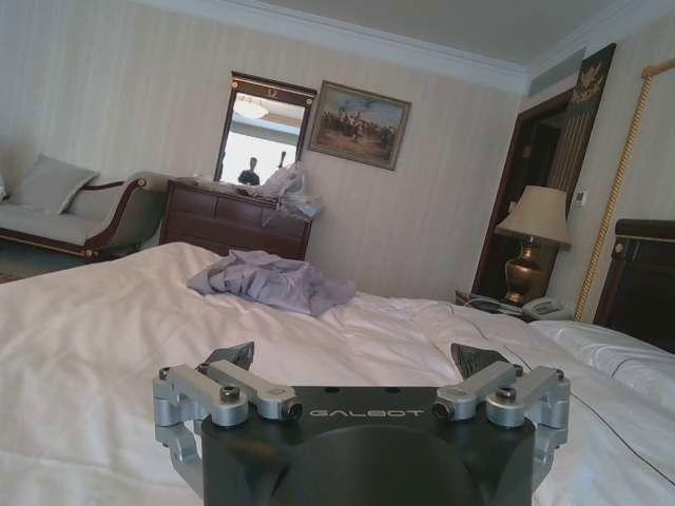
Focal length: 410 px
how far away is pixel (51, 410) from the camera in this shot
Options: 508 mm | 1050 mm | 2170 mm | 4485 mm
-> 508 mm
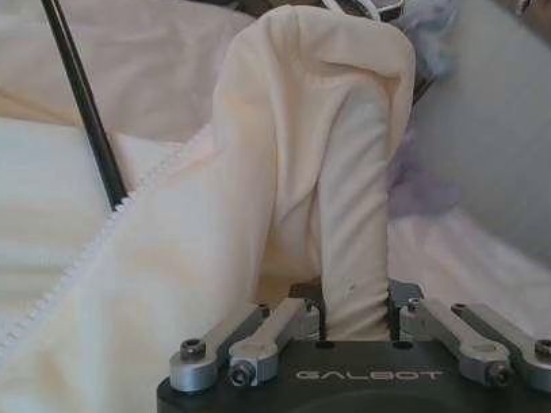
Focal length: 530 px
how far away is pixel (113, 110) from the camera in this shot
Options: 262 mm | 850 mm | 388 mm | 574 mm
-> 574 mm
